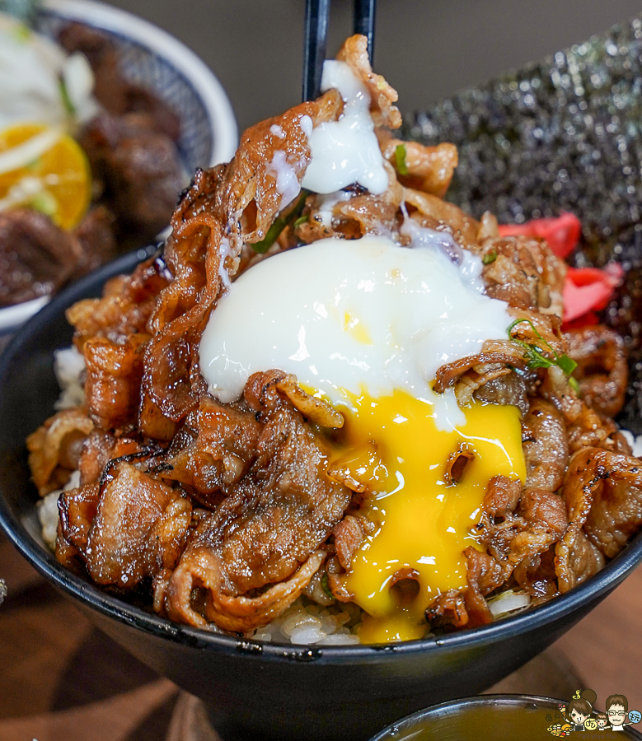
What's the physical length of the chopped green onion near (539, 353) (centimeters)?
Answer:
approx. 2.1 centimeters
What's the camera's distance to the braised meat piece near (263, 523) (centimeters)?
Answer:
approx. 25.2 centimeters
